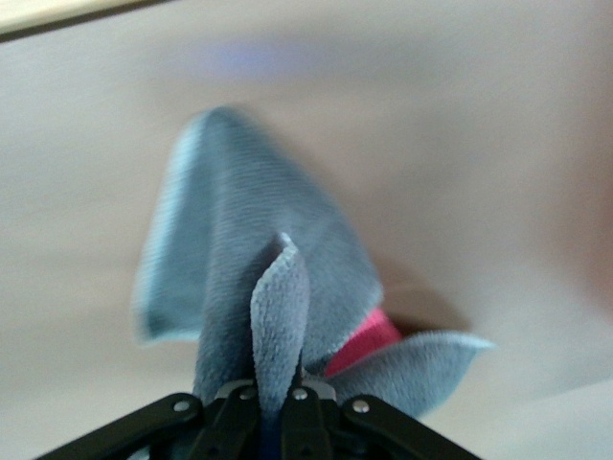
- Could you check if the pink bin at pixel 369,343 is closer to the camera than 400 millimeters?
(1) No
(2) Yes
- 2
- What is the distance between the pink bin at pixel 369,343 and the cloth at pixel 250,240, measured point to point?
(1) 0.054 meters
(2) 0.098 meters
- 2
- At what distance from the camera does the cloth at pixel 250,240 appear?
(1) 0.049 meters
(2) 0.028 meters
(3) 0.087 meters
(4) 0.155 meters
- 4
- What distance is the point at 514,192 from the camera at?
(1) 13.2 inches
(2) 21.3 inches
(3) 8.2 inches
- 3
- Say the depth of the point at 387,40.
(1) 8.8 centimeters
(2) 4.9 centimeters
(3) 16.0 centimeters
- 3
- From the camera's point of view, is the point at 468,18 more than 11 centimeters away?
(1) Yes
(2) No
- 1
